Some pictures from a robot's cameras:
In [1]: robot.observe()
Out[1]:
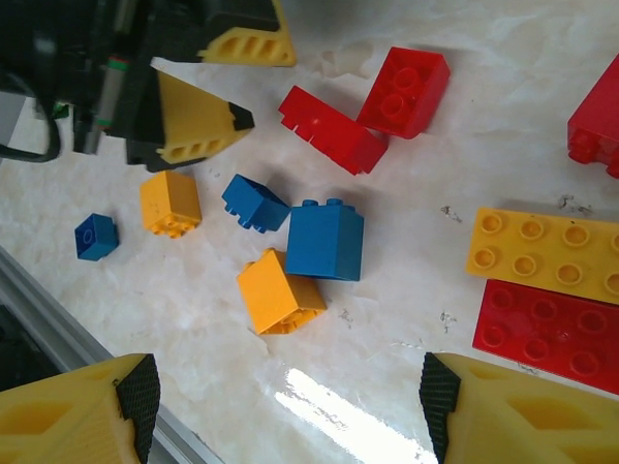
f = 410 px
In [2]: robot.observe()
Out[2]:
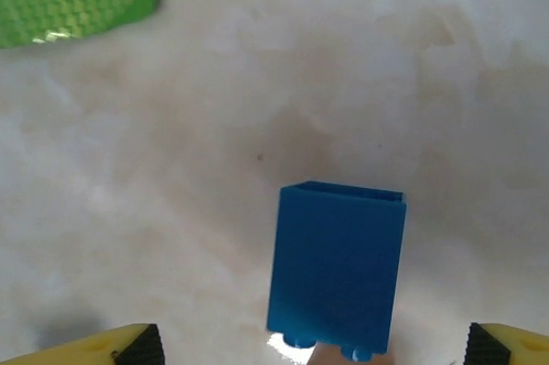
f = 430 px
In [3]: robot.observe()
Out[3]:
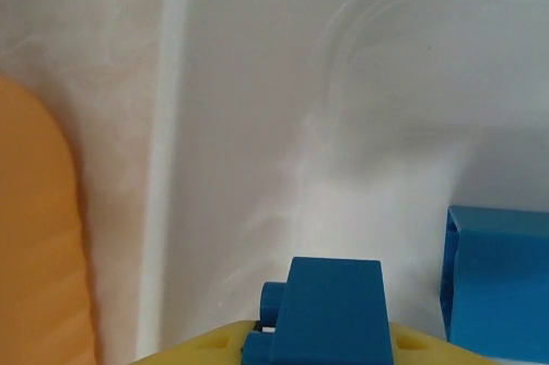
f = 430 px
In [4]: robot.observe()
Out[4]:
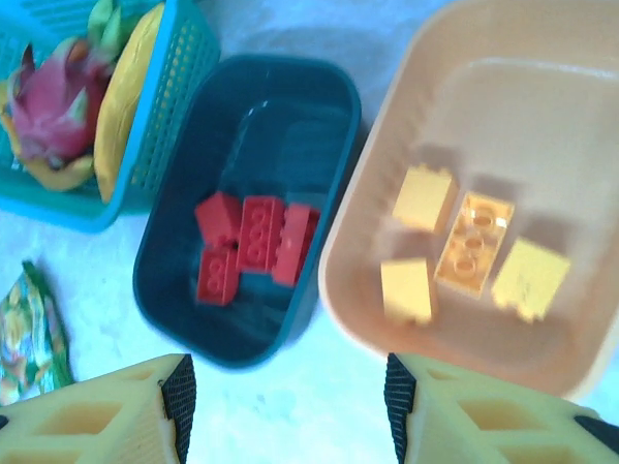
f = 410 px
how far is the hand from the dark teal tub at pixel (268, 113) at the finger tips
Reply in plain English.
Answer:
From the end effector fingertips to the dark teal tub at pixel (268, 113) it is 33.8 centimetres.
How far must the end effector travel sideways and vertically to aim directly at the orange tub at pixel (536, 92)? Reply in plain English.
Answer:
Lining the jaws up with the orange tub at pixel (536, 92) requires a translation of 17.9 centimetres right and 2.9 centimetres up.
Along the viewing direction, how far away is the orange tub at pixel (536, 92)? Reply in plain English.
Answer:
The camera is separated from the orange tub at pixel (536, 92) by 28.9 centimetres.
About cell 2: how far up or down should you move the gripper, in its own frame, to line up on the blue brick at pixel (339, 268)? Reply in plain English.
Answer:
The gripper-frame vertical offset from the gripper line to the blue brick at pixel (339, 268) comes out to 0.7 centimetres up.
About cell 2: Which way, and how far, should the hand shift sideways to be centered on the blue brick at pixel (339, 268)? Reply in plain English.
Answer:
Taken left-right from the claw, the blue brick at pixel (339, 268) is located 0.6 centimetres right.
